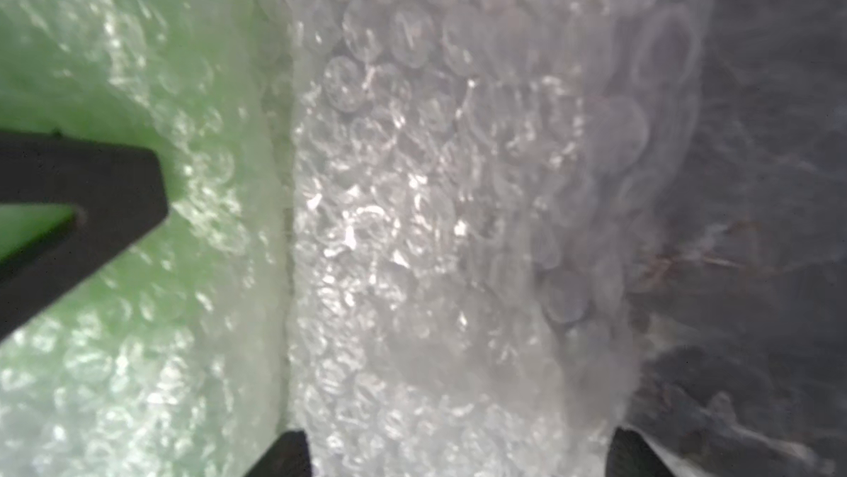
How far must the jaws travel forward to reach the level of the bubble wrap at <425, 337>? 1.4 inches
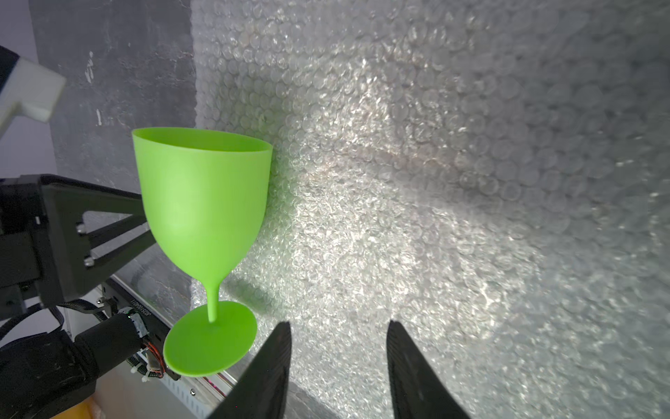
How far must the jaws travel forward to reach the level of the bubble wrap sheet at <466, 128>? 3.0 inches
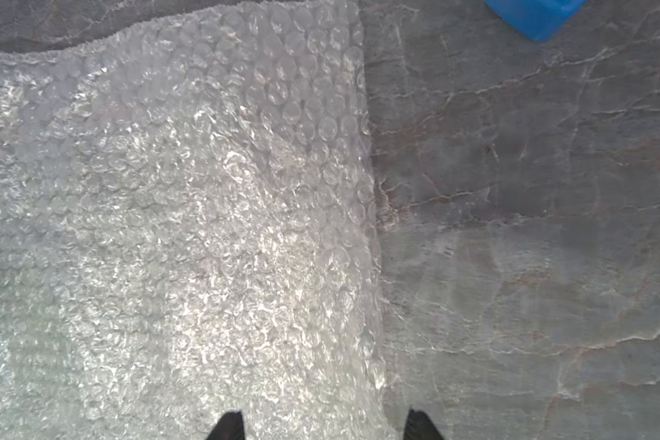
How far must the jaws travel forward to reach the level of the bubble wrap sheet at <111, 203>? 4.9 inches
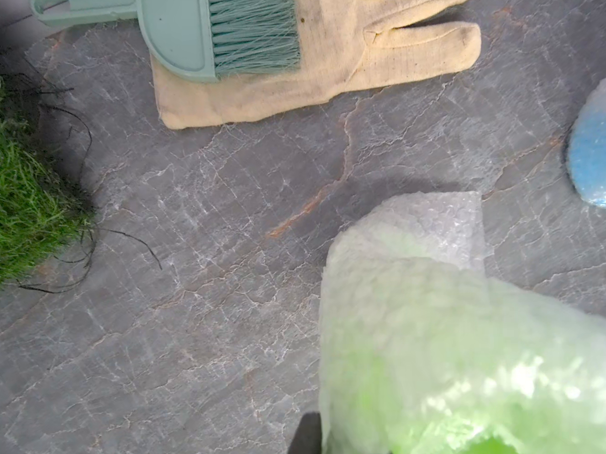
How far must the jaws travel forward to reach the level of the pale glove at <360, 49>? 8.1 inches
